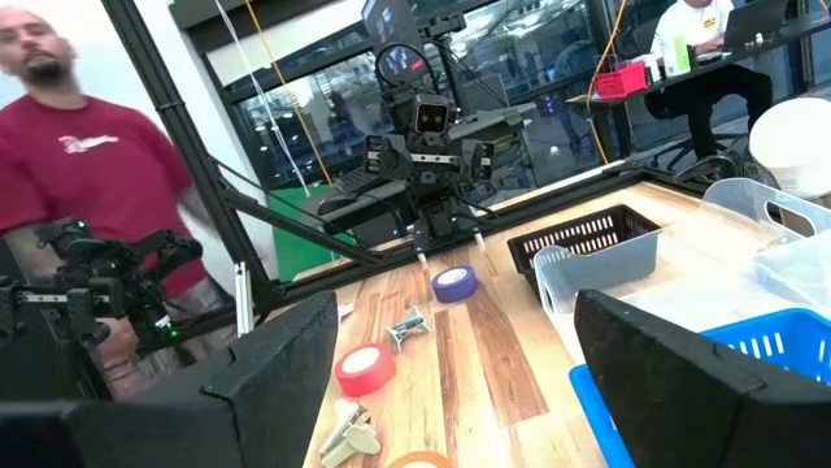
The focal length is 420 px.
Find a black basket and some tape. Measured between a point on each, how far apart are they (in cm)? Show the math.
Black basket: at (587, 234), depth ≈ 53.8 cm
Tape: at (365, 369), depth ≈ 44.6 cm
Offset in the image plane ≈ 30.5 cm
Depth offset = 53.8 - 44.6 = 9.2 cm
Straight-line distance = √(offset in the image plane² + depth offset²) = √(30.5² + 9.2²) = 31.9 cm
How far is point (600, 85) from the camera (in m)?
2.307
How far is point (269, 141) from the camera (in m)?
3.601
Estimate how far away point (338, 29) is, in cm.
343.1
